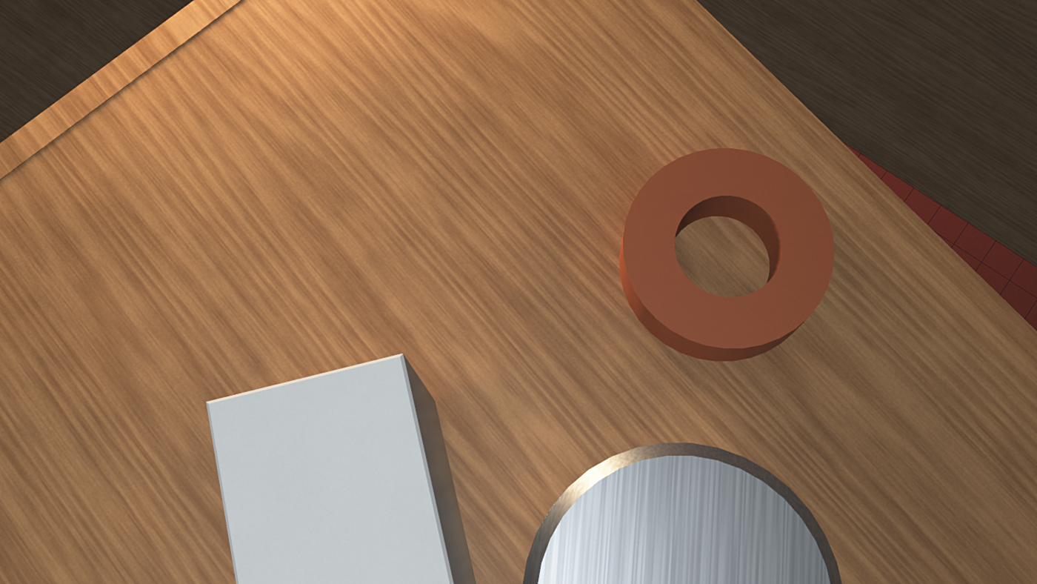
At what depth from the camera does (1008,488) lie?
314mm

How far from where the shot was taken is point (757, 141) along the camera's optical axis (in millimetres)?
346

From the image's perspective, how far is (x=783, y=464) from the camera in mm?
318

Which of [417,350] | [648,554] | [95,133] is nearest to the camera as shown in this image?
[648,554]

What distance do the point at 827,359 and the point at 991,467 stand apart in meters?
0.057

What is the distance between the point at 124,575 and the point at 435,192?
0.151 m

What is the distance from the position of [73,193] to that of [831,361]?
0.820 ft

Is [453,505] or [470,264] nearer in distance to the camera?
[453,505]

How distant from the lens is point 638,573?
10.92 inches

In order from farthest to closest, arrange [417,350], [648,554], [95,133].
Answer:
[95,133], [417,350], [648,554]

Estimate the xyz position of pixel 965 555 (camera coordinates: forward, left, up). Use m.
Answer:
(0.309, -0.131, -0.077)

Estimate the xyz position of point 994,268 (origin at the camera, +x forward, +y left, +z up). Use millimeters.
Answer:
(844, -380, 19)

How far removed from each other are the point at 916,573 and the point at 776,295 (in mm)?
90

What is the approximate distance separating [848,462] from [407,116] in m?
0.178

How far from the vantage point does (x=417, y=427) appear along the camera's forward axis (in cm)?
25.2

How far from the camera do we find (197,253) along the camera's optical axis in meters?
0.342

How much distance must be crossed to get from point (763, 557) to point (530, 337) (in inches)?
3.85

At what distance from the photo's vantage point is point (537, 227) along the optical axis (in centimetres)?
34.0

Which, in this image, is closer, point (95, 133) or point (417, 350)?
point (417, 350)

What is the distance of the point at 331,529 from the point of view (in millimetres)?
246

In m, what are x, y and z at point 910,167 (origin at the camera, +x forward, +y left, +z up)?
(1.625, -0.603, 0.192)

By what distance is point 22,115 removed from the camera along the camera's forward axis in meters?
1.699
